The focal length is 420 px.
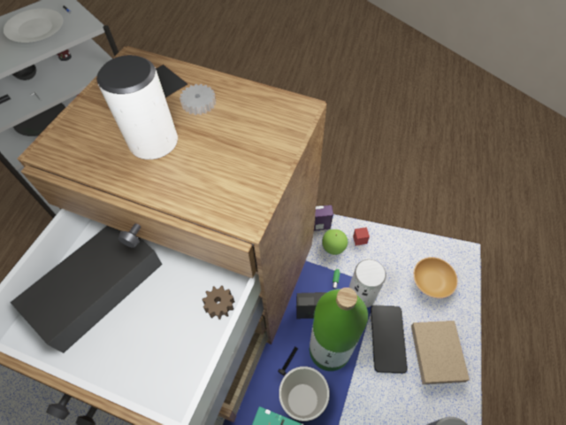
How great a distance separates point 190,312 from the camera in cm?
64.6

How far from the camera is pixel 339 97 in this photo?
8.652 feet

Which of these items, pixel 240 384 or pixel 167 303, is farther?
pixel 240 384

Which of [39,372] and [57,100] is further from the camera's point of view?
[57,100]

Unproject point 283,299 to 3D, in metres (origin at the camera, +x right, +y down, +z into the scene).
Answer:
(0.002, 0.177, 0.851)

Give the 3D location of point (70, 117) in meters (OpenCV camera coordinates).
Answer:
(-0.307, -0.138, 0.620)

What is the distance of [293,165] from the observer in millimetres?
569

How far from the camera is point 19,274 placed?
623 mm

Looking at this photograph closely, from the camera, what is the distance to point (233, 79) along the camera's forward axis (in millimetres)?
662

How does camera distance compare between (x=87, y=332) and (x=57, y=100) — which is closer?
(x=87, y=332)

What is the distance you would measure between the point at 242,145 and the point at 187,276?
0.236 m

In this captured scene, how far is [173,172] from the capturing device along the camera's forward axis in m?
0.565

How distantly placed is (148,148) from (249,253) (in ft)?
0.632

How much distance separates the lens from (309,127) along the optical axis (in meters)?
0.606

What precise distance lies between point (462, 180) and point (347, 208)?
26.87 inches

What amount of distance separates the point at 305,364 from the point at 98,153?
57.5 cm

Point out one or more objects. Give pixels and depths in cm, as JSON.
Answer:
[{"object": "can", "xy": [368, 281], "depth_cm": 83.9}, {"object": "cup", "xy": [303, 393], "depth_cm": 83.9}, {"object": "box", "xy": [85, 288], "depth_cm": 61.7}, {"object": "block", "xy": [361, 235], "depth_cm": 99.1}]

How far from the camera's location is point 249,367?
2.629 feet
